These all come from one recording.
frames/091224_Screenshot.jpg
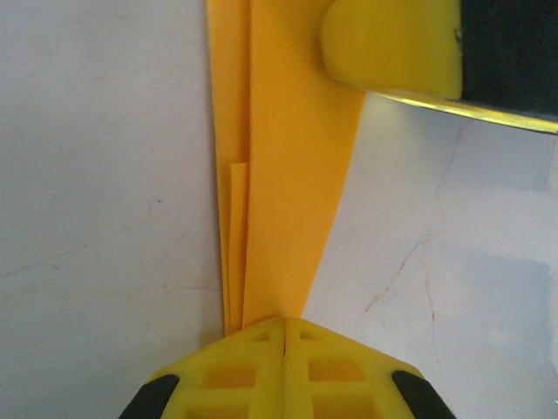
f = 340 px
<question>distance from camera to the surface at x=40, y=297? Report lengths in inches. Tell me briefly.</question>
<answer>2.5 inches.</answer>
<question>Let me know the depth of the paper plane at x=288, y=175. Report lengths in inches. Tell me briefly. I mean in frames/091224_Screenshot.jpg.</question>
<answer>I'd estimate 3.6 inches.</answer>
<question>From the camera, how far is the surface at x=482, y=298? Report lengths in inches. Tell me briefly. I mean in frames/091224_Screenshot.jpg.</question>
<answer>The depth is 6.7 inches.</answer>
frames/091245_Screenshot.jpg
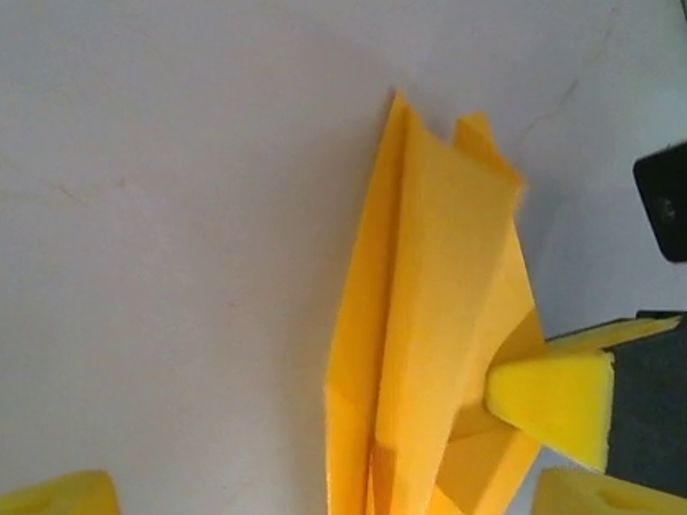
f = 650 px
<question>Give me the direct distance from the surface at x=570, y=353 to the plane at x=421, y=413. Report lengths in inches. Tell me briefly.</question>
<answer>~2.0 inches</answer>
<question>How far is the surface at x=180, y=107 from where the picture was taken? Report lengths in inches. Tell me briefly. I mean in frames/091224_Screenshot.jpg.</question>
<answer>The camera is 2.9 inches from the surface at x=180, y=107.</answer>
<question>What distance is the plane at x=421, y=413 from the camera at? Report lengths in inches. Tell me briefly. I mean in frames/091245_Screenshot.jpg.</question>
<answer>7.2 inches.</answer>
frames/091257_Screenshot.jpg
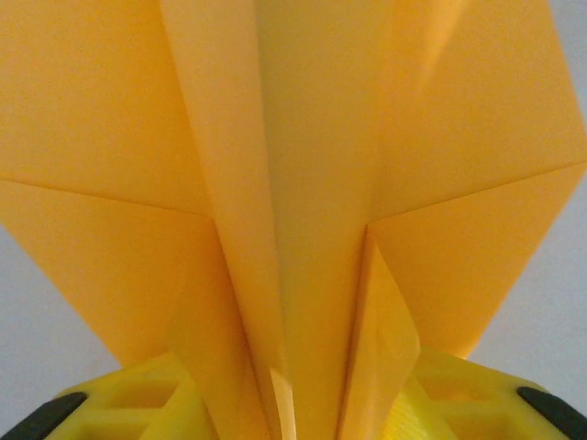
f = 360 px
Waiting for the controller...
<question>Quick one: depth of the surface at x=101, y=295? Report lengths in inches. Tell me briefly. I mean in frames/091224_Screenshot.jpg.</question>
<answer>Approximately 2.8 inches.</answer>
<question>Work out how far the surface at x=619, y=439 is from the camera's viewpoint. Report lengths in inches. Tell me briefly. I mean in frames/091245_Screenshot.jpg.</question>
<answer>Depth: 7.3 inches.</answer>
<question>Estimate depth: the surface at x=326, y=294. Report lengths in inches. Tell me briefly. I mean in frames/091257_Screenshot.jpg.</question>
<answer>The surface at x=326, y=294 sits about 3.6 inches away.</answer>
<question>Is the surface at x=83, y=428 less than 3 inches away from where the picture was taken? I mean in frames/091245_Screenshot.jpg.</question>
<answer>No.</answer>
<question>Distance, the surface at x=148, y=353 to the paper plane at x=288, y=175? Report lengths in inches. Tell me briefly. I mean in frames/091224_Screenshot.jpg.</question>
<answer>Around 2.1 inches, point to point.</answer>
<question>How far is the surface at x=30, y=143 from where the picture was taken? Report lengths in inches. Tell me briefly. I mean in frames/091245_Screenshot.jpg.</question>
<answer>I'd say 5.1 inches.</answer>
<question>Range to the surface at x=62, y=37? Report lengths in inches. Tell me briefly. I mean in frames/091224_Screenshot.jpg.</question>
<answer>2.4 inches, roughly.</answer>
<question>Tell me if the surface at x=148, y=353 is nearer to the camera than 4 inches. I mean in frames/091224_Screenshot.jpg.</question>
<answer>Yes.</answer>
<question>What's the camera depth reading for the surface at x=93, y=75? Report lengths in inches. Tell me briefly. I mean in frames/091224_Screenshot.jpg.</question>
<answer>I'd estimate 2.5 inches.</answer>
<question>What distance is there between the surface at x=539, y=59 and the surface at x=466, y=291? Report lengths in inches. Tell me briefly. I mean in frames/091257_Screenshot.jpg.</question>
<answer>That's roughly 2.6 inches.</answer>
